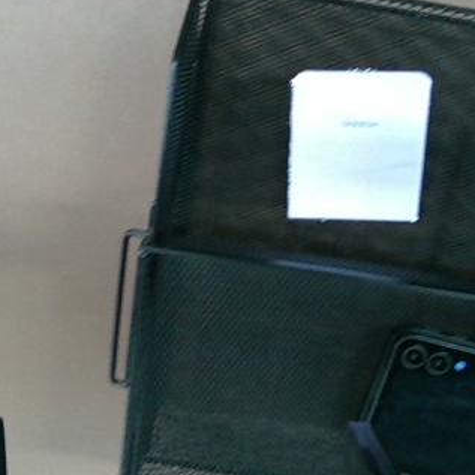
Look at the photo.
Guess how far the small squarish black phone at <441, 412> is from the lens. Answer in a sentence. The range from the camera to the small squarish black phone at <441, 412> is 30.3 cm.
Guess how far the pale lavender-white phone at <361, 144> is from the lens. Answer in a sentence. The range from the camera to the pale lavender-white phone at <361, 144> is 32.1 cm.
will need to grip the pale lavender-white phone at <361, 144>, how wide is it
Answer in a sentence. The width of the pale lavender-white phone at <361, 144> is 7.6 cm.
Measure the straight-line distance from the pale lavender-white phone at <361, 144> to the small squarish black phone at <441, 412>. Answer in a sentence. The direct distance between the pale lavender-white phone at <361, 144> and the small squarish black phone at <441, 412> works out to 14.9 cm.
